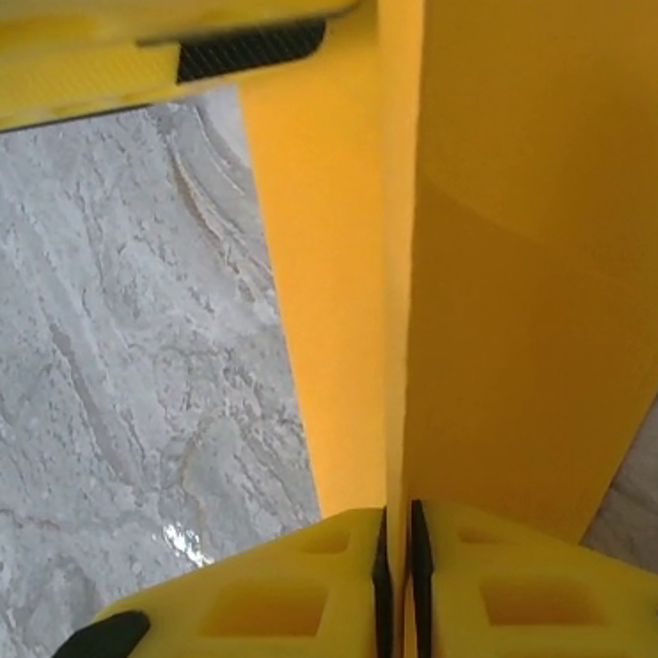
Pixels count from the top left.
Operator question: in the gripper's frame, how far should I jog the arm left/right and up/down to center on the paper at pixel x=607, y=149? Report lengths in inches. 1.0 in right / 1.9 in up.
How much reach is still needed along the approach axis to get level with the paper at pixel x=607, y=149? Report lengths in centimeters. 1.9 cm.
